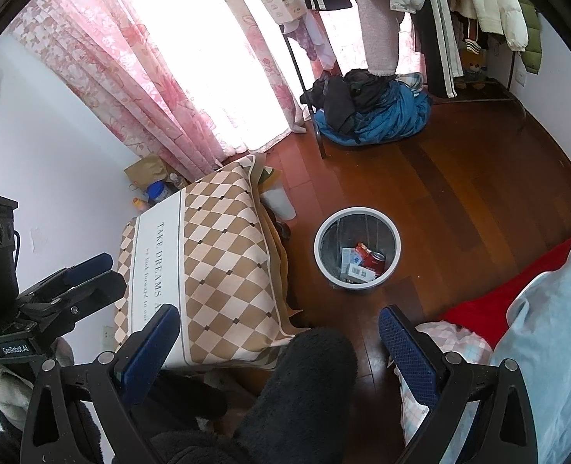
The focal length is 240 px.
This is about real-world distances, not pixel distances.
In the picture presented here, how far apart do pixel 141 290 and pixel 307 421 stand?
1.966ft

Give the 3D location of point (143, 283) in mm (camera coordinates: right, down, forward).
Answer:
(-438, 158, 637)

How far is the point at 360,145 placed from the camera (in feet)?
3.731

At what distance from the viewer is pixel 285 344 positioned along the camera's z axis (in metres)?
0.467

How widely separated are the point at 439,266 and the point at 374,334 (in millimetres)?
350

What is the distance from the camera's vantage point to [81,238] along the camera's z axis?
85.4 cm

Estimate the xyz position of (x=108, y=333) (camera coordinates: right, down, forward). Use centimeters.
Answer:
(-83.5, 47.9, 82.9)

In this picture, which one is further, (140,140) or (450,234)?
(140,140)

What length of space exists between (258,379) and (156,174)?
1.262 m

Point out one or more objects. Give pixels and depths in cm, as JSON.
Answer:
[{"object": "red can", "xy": [376, 261], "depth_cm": 75.7}, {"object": "barcode", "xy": [358, 271], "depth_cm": 73.5}, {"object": "knee", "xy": [312, 381], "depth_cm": 33.3}]

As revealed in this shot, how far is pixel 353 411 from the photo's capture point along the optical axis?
636mm

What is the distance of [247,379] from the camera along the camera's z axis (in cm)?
80.0

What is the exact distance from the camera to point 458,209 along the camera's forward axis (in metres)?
0.815

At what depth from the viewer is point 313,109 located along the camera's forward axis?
1.189 metres

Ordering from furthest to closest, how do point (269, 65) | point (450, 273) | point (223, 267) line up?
point (269, 65), point (450, 273), point (223, 267)

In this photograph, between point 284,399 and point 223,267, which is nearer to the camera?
point 284,399

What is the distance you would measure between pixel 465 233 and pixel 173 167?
4.851 feet

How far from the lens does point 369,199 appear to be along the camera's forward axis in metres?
0.989
